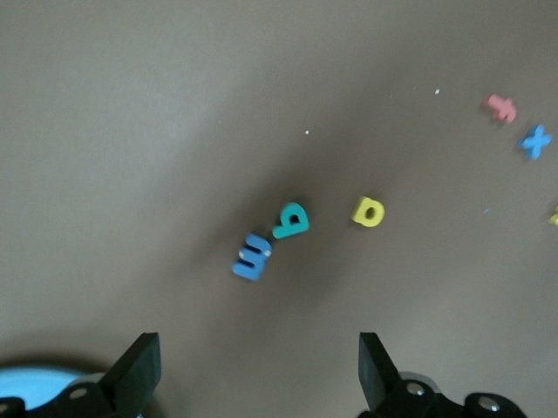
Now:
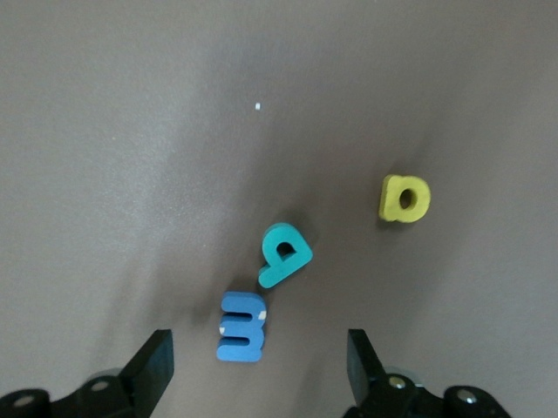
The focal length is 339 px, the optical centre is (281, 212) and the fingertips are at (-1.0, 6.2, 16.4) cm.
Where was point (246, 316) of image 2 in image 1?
[257, 251]
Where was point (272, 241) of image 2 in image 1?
[288, 212]
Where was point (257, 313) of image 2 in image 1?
[264, 251]
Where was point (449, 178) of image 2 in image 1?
[397, 208]
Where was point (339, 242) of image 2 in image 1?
[325, 225]
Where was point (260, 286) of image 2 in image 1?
[272, 236]
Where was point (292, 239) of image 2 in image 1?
[300, 214]
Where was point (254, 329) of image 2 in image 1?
[259, 260]
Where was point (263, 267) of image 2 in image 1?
[278, 225]
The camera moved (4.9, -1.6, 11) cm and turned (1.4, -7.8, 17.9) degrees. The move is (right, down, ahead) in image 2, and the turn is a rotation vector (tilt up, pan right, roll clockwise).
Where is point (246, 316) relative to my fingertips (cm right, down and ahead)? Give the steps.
In image 1: (257, 251)
Lens distortion: small
Without the rotation = (257, 251) rotated by (-1.4, 7.8, -17.9) degrees = (317, 258)
Parallax in x = 317 - 246 = 71 px
Pixels from centre = 317 - 281 = 36 px
Depth = (focal length · move right - pixels from centre · move ahead) / parallax = (339 · 4.9 - 36 · 11) / 71 = (1661.1 - 396) / 71 = 1265.1 / 71 = 17.8 cm
Right of the camera = (x - centre x) · depth / focal length = (246 - 281) · 17.8 / 339 = -1.8 cm
Down from the camera = (y - centre y) · depth / focal length = (316 - 212) · 17.8 / 339 = 5.5 cm
From the fingertips = (right, down, depth) - fingertips = (-1.8, 5.5, 17.8) - (-1.0, 6.2, 16.4) = (-0.8, -0.7, 1.4) cm
Would closing now pinch that exact spot? maybe
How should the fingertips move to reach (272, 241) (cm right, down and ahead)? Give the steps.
In image 1: (288, 212)
Lens distortion: small
Without the rotation = (288, 212) rotated by (-1.4, 7.8, -17.9) degrees = (335, 211)
Parallax in x = 335 - 272 = 63 px
Pixels from centre = 335 - 281 = 54 px
Depth = (focal length · move right - pixels from centre · move ahead) / parallax = (339 · 4.9 - 54 · 11) / 63 = (1661.1 - 594) / 63 = 1067.1 / 63 = 16.9 cm
Right of the camera = (x - centre x) · depth / focal length = (272 - 281) · 16.9 / 339 = -0.4 cm
Down from the camera = (y - centre y) · depth / focal length = (241 - 212) · 16.9 / 339 = 1.4 cm
From the fingertips = (right, down, depth) - fingertips = (-0.4, 1.4, 16.9) - (-1.0, 6.2, 16.4) = (0.6, -4.8, 0.5) cm
Would closing now pinch that exact spot? no
